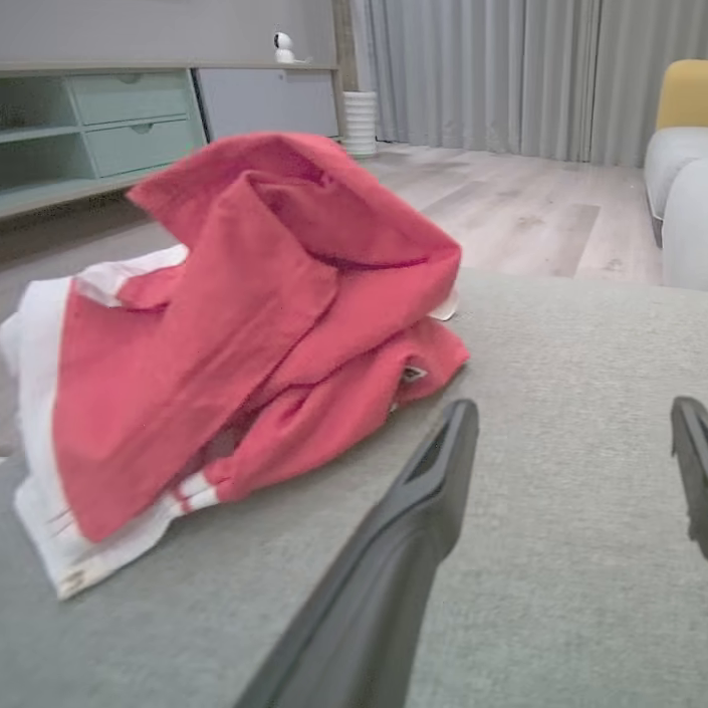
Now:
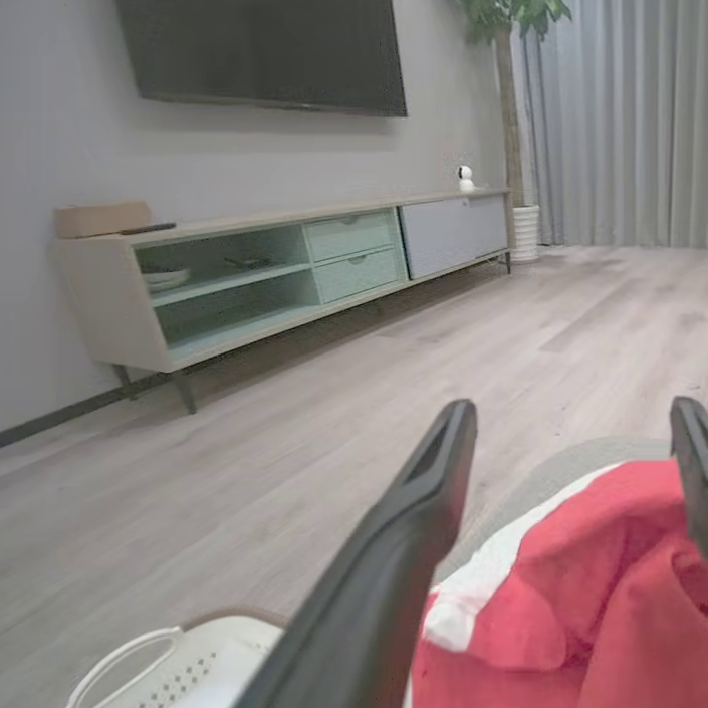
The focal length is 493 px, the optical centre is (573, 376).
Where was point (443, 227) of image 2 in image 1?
[253, 101]
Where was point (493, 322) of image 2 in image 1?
hidden
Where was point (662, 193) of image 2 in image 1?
[512, 96]
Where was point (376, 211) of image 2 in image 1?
[164, 71]
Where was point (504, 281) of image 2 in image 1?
hidden
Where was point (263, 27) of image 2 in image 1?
out of view
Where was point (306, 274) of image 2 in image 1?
[74, 140]
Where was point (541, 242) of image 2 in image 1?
[381, 137]
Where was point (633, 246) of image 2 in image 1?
[482, 151]
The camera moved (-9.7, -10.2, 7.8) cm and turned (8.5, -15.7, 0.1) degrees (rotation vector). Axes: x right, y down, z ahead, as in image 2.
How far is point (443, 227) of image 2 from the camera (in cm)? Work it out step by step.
Same point in image 1: (253, 101)
Lens distortion: too large to triangulate
Estimated depth ≈ 229.3 cm
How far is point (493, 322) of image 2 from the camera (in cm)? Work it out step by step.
Same point in image 1: hidden, so can't triangulate
Estimated depth ≈ 206.3 cm
